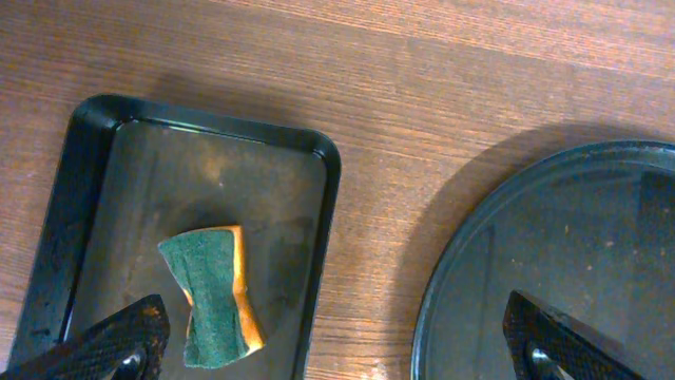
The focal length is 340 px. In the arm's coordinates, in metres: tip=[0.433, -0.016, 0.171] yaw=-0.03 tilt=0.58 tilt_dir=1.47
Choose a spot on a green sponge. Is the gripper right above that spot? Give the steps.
Green sponge: at (203, 253)
Going straight down, the gripper lands at: (326, 263)
Gap right in the picture ≈ -0.086 m
Gap up in the picture ≈ 0.005 m
Picture right, in the arm's axes = (cos(yaw), sin(yaw)) = (cos(-0.03), sin(-0.03)) = (1.000, -0.030)
Picture up, in the arm's axes = (-sin(yaw), cos(yaw)) = (0.030, 1.000)
Move = gap right · picture right + gap up · picture up = -0.086 · (1.000, -0.030) + 0.005 · (0.030, 1.000) = (-0.086, 0.008) m
New position = tip + move = (0.433, -0.016) + (-0.086, 0.008) = (0.347, -0.008) m
Distance to move = √((-0.086)² + 0.008²) = 0.086 m
Lined up (within 0.02 m)? 0.086 ≥ 0.02, so no
